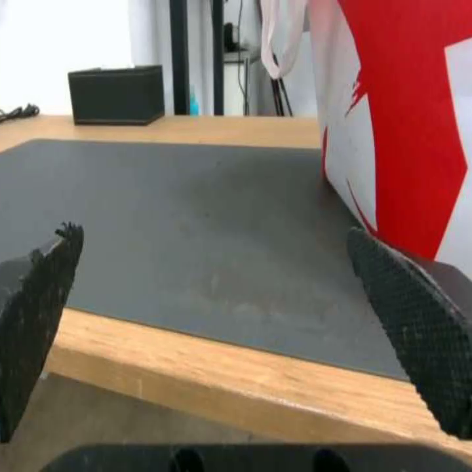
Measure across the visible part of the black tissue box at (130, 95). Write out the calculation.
Real span ≈ 23.0 cm
Opposite edges: (70, 99), (163, 94)
Apparent span = √((163 - 70)² + (99 - 94)²) = 93 px
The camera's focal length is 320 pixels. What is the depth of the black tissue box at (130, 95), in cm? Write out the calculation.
Distance from the camera = focal length · real span / apparent span = 320 · 23.0 / 93 = 79.1 cm
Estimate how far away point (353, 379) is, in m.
0.189
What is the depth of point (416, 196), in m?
0.199
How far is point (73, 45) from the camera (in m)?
0.884
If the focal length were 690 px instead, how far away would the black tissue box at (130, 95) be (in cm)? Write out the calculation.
Distance from the camera = focal length · real span / apparent span = 690 · 23.0 / 93 = 170.6 cm
